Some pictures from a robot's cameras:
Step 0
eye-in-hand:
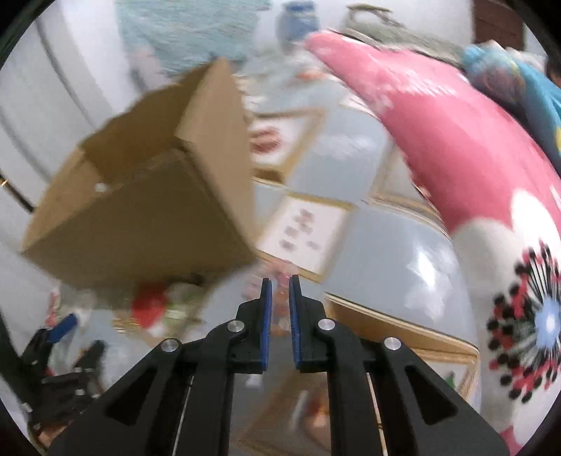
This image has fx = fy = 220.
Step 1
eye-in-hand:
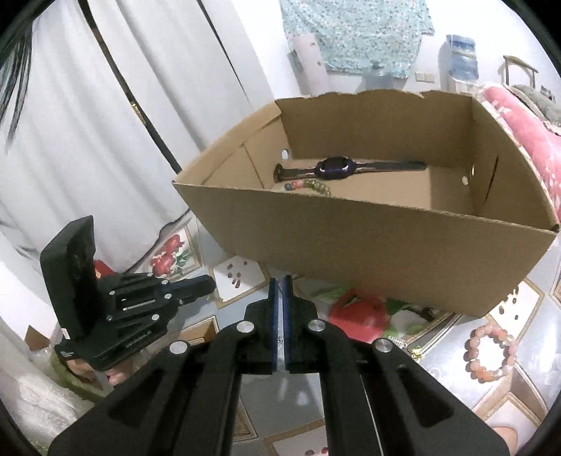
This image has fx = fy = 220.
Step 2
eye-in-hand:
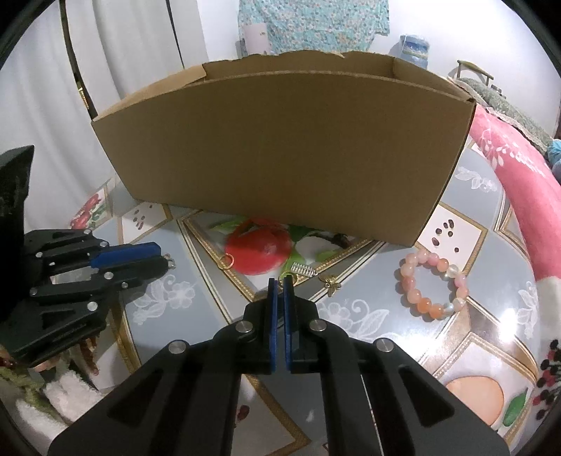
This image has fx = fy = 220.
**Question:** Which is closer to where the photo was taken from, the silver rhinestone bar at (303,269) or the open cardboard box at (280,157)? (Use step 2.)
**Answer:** The open cardboard box is in front.

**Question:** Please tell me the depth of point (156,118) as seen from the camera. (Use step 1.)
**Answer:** Depth: 104.7 centimetres.

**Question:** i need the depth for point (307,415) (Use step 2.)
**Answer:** Maybe 8.4 centimetres.

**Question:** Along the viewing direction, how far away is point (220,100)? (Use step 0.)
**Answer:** Estimated at 14.0 centimetres.

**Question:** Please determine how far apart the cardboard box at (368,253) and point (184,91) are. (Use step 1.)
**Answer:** It's about 152.7 centimetres.

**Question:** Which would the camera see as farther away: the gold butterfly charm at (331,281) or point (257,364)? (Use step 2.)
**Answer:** Probably the gold butterfly charm at (331,281).

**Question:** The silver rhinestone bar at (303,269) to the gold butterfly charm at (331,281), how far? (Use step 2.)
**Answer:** It's about 2.1 centimetres.

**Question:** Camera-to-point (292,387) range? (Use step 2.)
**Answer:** Roughly 9.7 centimetres from the viewpoint.

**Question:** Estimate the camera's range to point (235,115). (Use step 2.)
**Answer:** About 10.0 centimetres from the camera.

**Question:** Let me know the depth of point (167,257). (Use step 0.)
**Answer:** Depth: 14.5 centimetres.

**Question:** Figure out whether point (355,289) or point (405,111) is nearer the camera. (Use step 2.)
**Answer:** point (405,111)

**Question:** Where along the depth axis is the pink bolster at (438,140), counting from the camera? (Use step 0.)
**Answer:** Maybe 16.5 centimetres.

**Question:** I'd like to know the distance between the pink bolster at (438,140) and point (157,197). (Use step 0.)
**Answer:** About 25.2 centimetres.

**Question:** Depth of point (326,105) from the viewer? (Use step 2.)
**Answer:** 8.3 centimetres.

